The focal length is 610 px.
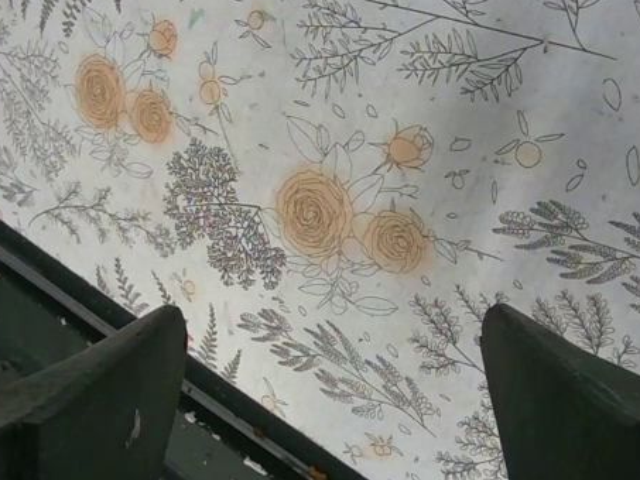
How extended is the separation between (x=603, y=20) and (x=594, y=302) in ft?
0.315

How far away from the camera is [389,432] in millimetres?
274

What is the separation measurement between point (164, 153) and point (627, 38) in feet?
0.712

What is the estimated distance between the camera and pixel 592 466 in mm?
84

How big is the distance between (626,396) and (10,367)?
1.452ft

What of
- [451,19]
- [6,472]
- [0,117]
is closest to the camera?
[6,472]

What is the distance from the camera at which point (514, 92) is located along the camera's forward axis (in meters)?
0.215

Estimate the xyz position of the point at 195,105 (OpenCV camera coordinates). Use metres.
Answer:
(-0.060, -0.065, 0.297)

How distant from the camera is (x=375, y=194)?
254 millimetres

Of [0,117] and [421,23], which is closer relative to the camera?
[421,23]

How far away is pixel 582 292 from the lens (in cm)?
21.6

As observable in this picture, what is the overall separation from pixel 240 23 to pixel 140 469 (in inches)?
8.28

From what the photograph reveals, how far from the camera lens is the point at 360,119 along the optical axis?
25.0 centimetres

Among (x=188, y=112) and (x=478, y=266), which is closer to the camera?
(x=478, y=266)

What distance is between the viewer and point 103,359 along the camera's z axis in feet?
0.346

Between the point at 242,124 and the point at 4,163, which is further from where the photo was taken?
the point at 4,163

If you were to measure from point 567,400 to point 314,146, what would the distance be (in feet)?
0.620

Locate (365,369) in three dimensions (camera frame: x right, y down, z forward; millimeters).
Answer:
(20, 58, 274)

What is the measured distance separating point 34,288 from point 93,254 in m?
0.076

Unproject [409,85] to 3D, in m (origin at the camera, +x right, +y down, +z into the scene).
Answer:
(0.035, -0.060, 0.236)

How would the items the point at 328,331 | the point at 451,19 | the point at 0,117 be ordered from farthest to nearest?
the point at 0,117
the point at 328,331
the point at 451,19

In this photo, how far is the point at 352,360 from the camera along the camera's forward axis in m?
0.277

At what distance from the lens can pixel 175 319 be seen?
14.2 cm
